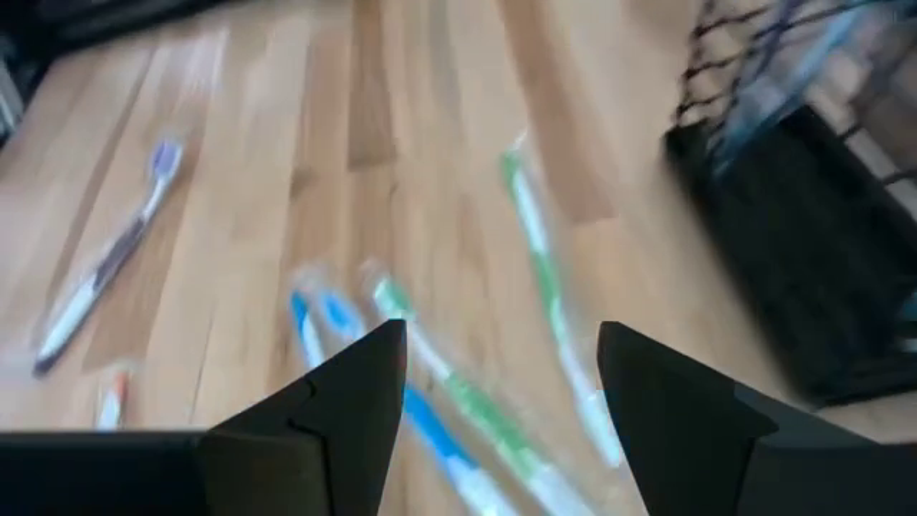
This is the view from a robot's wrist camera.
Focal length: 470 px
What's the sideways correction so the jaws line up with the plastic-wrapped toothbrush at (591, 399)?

right: 2.0 inches

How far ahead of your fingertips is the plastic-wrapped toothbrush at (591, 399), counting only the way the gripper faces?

around 3.2 inches

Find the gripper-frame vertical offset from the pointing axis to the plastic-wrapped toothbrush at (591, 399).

down: 3.1 inches

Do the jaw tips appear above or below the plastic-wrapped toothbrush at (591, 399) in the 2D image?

above

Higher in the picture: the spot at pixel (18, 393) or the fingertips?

the fingertips

